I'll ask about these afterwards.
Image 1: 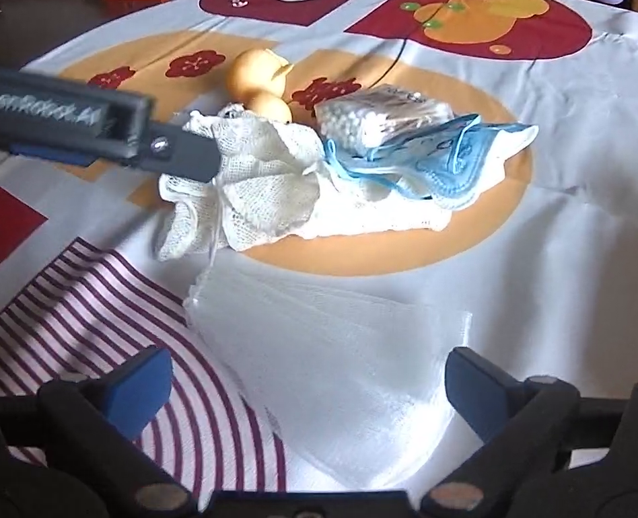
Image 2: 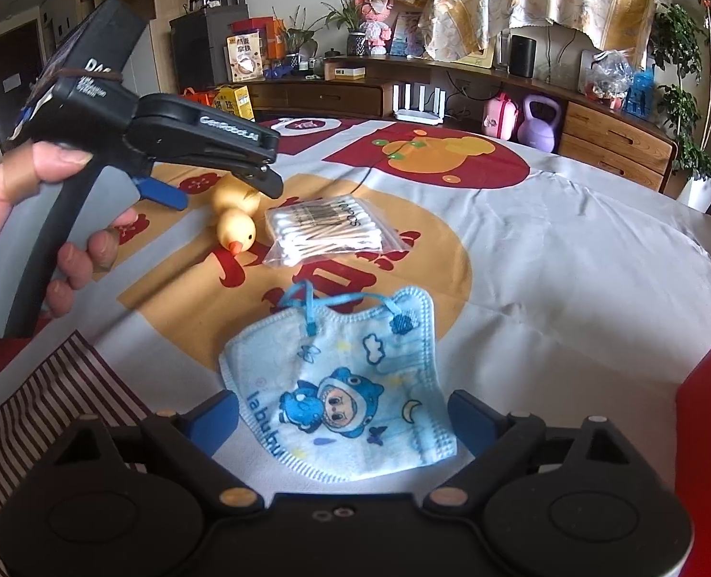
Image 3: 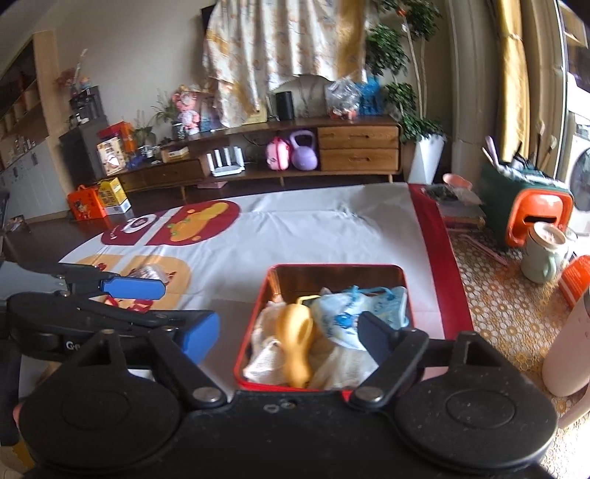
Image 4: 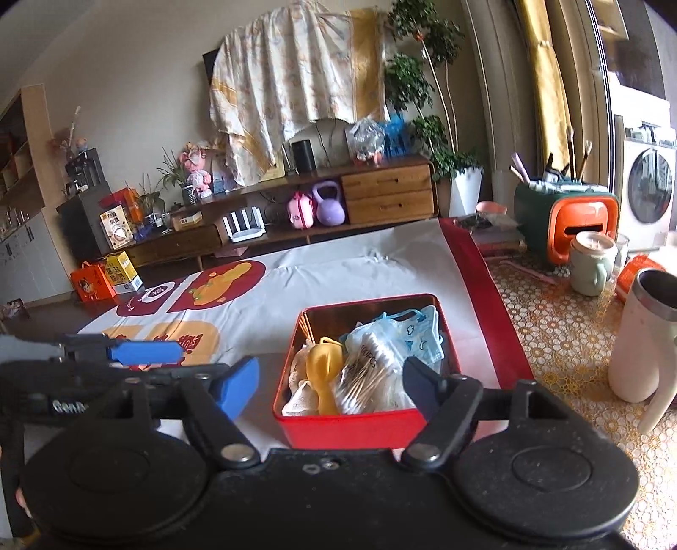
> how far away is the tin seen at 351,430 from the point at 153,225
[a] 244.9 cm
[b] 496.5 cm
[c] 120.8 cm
a
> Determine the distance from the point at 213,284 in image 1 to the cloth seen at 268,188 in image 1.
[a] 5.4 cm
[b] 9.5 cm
a
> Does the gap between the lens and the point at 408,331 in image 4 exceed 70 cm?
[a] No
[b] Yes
a
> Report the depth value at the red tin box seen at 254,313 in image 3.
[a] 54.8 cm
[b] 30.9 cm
b
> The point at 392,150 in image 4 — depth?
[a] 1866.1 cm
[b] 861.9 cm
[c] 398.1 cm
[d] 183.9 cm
d
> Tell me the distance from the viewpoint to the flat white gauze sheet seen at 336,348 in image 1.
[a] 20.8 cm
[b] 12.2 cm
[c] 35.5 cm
a
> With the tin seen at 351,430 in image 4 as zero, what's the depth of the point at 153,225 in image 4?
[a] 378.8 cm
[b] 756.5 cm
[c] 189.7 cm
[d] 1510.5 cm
c
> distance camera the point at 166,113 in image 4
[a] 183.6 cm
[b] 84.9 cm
a
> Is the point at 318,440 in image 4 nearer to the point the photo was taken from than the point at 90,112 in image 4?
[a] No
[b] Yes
b
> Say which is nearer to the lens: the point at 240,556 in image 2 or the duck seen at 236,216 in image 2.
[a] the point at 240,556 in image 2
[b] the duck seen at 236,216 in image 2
a
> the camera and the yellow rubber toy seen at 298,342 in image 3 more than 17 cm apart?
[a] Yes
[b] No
a
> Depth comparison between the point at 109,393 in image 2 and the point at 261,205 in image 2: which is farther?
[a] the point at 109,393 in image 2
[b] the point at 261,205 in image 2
b
